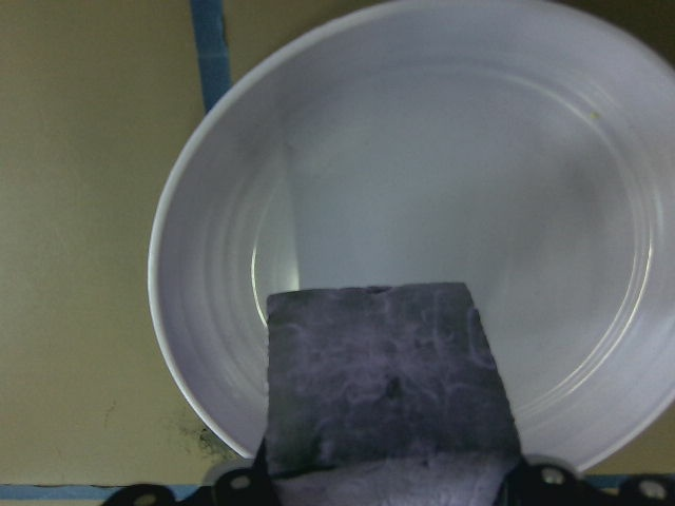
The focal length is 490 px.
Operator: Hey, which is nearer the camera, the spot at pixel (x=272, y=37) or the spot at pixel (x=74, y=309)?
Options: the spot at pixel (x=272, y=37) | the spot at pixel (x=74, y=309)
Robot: the spot at pixel (x=272, y=37)
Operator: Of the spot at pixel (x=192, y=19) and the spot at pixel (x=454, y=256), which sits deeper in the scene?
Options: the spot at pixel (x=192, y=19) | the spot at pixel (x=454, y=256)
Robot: the spot at pixel (x=454, y=256)
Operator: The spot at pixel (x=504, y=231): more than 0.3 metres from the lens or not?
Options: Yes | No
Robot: No
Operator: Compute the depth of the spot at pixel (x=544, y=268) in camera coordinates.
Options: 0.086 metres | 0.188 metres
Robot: 0.188 metres
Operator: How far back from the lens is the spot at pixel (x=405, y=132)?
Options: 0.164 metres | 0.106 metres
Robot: 0.164 metres
